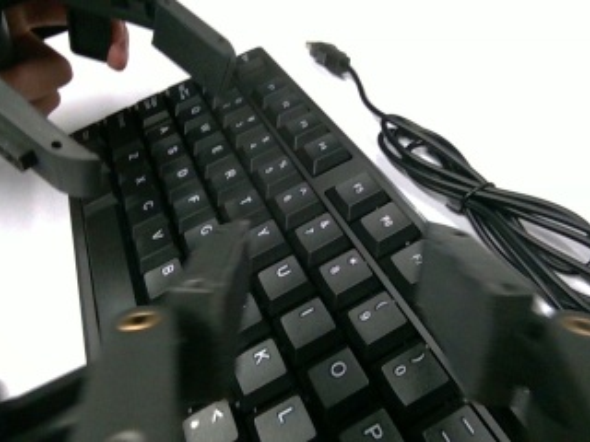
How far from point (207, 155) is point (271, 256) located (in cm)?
6.8

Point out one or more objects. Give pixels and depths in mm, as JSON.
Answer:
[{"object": "keyboard", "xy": [273, 185], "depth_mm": 164}, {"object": "USB plug", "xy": [329, 54], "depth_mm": 237}]

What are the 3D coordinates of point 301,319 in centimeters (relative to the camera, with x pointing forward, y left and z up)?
(12.5, -0.2, -3.1)

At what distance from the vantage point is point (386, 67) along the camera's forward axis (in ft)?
0.766

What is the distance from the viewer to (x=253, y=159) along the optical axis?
0.574 ft

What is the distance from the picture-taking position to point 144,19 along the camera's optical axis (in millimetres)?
171

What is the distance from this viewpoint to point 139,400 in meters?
0.046

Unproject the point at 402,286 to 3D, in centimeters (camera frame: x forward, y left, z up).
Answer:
(12.7, -3.4, -2.1)

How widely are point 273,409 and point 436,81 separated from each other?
0.610 feet

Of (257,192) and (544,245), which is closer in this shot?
(544,245)

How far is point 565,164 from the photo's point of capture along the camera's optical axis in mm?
168

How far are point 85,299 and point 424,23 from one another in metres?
0.248

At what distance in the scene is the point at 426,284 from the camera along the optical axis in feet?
0.312

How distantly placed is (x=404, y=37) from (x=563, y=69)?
0.090 m

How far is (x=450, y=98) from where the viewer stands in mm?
207

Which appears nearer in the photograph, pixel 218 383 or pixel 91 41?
pixel 218 383

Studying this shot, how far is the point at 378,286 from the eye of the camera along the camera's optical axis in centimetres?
12.9

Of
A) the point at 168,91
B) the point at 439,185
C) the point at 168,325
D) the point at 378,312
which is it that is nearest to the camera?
the point at 168,325
